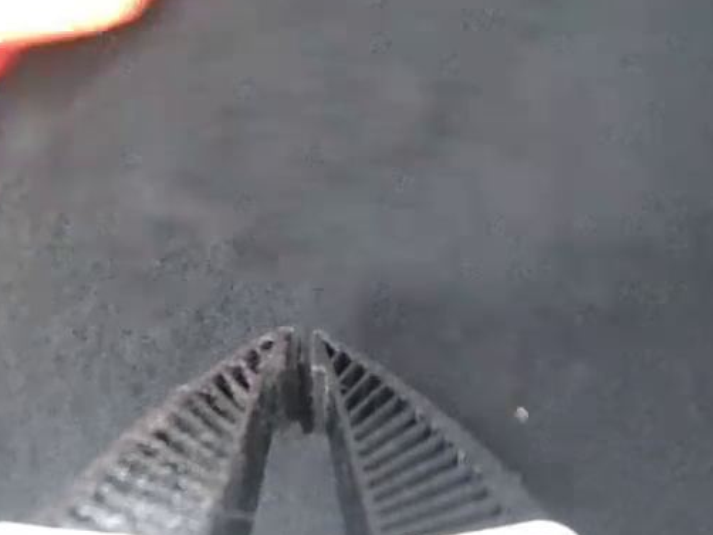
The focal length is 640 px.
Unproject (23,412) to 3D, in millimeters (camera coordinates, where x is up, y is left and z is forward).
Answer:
(-32, 74, 143)

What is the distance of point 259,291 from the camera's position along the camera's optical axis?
148mm

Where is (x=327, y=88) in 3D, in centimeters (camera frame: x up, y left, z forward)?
(4.1, 0.7, 14.8)

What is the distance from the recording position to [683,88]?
13.9 cm

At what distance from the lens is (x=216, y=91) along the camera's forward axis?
15.0 cm

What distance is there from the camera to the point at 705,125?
0.454ft

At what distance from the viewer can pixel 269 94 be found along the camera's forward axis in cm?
14.9

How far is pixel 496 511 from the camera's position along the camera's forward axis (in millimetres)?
87

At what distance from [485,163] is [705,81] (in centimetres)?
4.9

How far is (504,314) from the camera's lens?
142 mm

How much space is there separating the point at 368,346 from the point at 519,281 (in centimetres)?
3.6

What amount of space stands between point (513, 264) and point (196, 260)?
0.072 m

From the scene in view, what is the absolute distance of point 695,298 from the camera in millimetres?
137

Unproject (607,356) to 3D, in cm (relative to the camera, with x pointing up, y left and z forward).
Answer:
(-1.9, -5.3, 13.9)

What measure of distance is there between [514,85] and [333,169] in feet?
0.145

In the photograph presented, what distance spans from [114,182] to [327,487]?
8.5 centimetres

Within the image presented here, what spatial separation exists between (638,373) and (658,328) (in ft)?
0.034

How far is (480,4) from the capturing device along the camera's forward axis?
0.474ft
